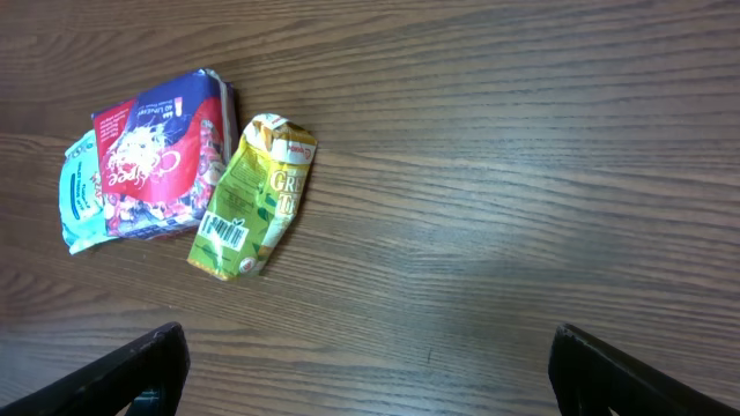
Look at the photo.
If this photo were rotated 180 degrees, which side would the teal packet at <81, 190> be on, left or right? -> right
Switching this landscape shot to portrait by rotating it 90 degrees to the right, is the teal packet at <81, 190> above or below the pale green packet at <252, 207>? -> above
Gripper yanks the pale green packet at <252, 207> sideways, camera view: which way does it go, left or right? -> right
